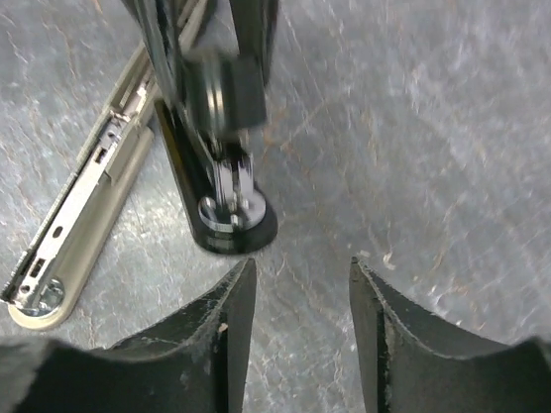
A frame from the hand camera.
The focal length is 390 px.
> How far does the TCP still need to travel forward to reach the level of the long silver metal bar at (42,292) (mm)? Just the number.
34
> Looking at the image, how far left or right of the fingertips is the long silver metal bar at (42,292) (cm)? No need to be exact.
left by 16
